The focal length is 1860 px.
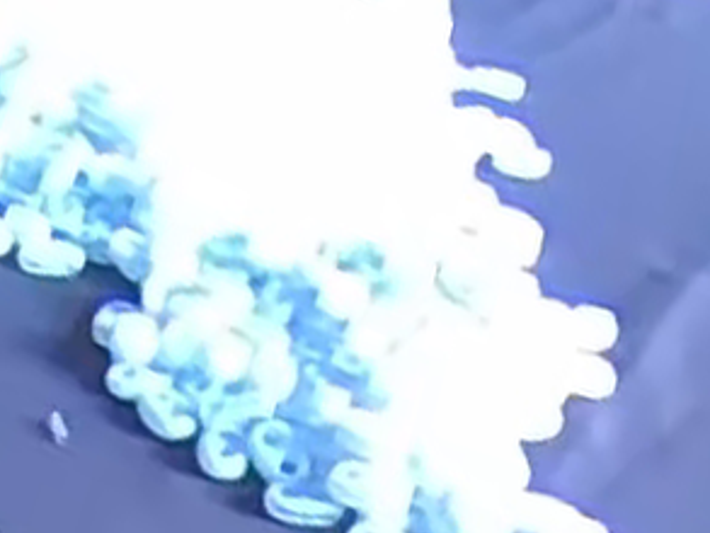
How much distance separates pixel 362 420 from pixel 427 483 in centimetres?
2.8

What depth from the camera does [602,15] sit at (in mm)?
935

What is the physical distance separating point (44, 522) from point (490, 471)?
0.425 feet

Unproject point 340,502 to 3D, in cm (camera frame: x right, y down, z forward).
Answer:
(-0.5, 6.6, 52.8)

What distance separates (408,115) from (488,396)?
0.252 metres

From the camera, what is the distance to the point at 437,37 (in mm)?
857

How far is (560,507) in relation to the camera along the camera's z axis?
0.536m

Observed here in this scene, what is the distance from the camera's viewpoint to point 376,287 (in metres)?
0.616

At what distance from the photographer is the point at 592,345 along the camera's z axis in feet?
2.053

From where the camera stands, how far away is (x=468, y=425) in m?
0.562

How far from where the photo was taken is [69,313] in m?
0.615

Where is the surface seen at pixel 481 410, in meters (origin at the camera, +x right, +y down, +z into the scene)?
(0.037, 0.043, 0.567)

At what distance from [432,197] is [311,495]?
7.86 inches

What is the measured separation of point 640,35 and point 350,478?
1.451 feet

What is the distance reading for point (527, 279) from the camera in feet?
2.122

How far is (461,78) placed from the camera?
0.811 m

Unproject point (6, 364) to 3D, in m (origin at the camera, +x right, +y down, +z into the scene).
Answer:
(-0.110, 0.031, 0.582)

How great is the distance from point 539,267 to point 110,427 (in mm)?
183
